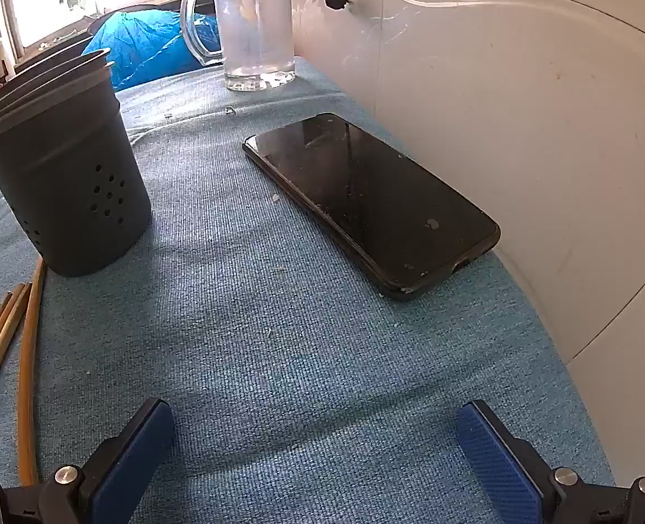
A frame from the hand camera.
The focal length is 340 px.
the point at (390,372) vs the black phone at (372,197) farther: The black phone at (372,197)
the dark holder at (67,192) range from camera: 121 mm
the point at (107,297) or the point at (188,161) farther away: The point at (188,161)
measured depth of the point at (84,172): 123 mm
depth offset the point at (368,144) relative to the point at (507,492): 153 mm
Distance (the point at (84,172), the black phone at (372,197)): 143 mm
distance camera to the point at (187,317): 135 mm
Distance (the dark holder at (67,192), the point at (390,372)): 159 mm
